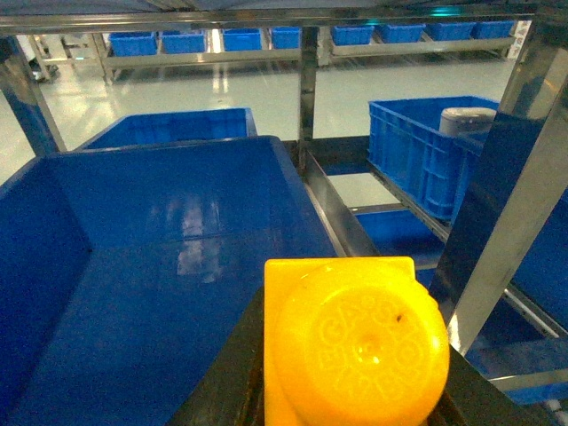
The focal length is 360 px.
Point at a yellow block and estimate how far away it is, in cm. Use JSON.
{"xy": [354, 343], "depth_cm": 6.1}
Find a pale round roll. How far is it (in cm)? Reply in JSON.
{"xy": [466, 120], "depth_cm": 83.2}
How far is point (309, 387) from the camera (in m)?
0.060
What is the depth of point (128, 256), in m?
0.580
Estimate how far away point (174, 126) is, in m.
0.938
